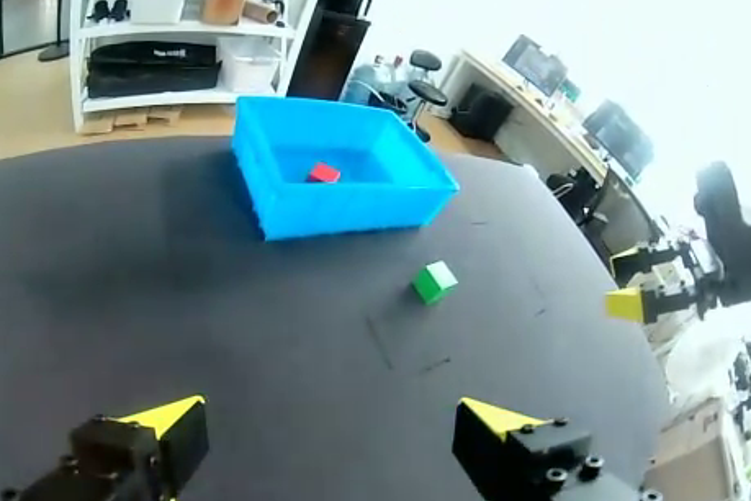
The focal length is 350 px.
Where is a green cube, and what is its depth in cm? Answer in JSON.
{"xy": [436, 279], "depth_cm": 33.0}
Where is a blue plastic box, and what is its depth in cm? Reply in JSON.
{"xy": [391, 187], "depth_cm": 32.4}
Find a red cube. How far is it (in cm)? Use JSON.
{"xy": [323, 172], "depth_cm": 35.8}
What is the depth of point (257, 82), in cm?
160.7
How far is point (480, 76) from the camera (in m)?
2.381
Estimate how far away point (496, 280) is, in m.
0.413
